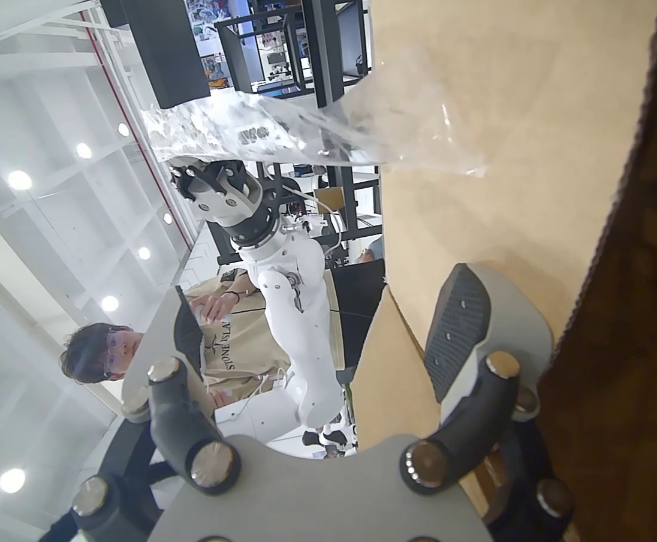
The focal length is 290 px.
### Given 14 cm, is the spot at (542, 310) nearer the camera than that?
Yes

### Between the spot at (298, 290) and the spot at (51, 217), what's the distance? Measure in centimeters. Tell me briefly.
About 417.4 cm apart.

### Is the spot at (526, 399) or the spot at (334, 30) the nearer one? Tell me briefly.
The spot at (526, 399), by the look of it.

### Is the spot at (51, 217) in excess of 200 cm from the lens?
Yes

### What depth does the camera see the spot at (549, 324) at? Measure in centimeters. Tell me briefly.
7.0 cm or so.

